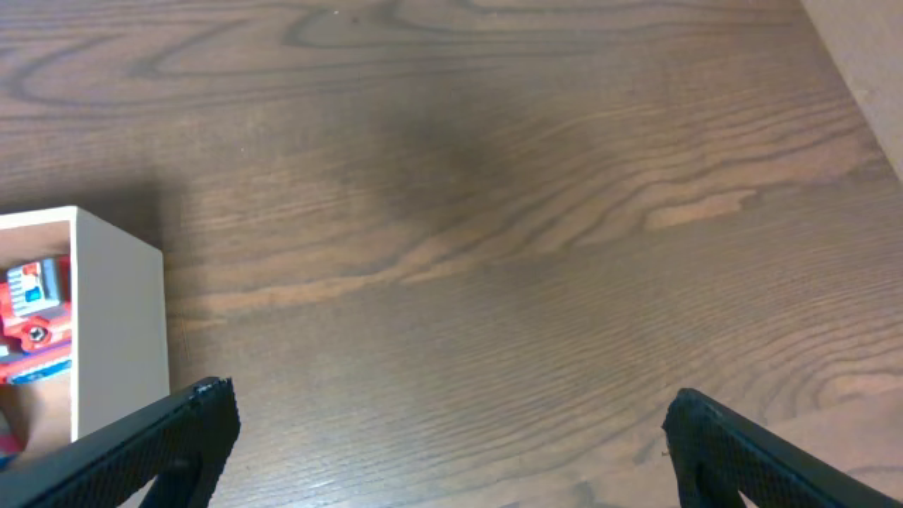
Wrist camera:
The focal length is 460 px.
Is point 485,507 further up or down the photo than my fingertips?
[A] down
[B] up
[A]
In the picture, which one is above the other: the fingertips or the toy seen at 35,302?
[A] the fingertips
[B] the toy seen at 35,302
[B]
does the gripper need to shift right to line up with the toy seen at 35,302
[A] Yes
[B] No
[B]
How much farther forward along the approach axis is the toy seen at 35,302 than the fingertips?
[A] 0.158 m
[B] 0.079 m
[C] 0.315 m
[A]
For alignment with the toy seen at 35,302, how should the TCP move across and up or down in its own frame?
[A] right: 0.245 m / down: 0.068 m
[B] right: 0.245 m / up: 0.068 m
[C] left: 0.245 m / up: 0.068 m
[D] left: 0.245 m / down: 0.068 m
[D]
